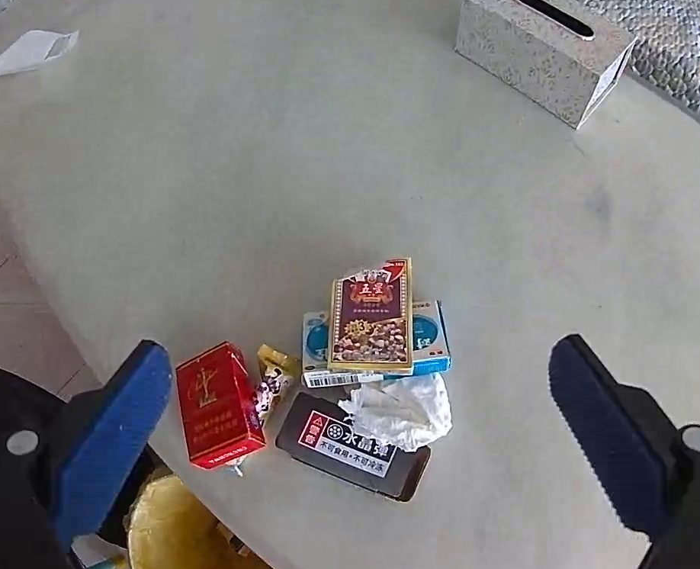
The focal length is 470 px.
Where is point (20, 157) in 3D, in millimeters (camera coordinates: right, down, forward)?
(-441, -149, 496)

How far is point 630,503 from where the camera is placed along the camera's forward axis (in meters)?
0.072

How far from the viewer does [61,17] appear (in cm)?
62.4

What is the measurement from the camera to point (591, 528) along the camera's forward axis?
31.3 centimetres

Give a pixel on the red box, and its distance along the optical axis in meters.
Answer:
(215, 401), 0.333 meters

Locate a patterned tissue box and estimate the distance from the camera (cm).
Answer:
(547, 59), 42.4 cm

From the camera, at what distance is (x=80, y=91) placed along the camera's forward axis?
534 millimetres

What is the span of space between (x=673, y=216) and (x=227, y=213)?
47.0cm

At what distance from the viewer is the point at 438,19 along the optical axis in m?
0.549

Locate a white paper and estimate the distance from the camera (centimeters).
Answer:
(29, 50), 53.8 centimeters

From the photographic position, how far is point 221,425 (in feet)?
1.050

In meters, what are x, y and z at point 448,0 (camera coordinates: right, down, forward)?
(0.140, -0.399, 0.567)

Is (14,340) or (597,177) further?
(14,340)

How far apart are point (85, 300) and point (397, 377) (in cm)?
30.9

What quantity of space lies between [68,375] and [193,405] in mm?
720

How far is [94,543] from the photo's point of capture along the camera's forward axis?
724mm

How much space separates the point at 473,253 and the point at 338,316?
0.151 m

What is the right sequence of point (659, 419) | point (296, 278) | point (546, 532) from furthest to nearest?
1. point (296, 278)
2. point (546, 532)
3. point (659, 419)

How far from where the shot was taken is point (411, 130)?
0.474m

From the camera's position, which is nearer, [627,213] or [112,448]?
[112,448]
